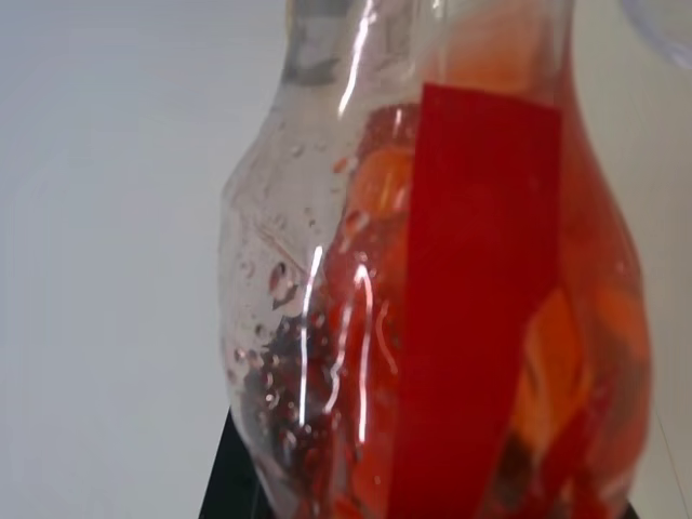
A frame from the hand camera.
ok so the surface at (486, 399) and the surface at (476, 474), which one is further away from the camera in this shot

The surface at (486, 399)

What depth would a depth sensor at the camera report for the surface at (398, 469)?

Approximately 63 mm

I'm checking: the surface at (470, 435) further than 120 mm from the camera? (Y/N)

N

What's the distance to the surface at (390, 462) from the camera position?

Approximately 64 mm

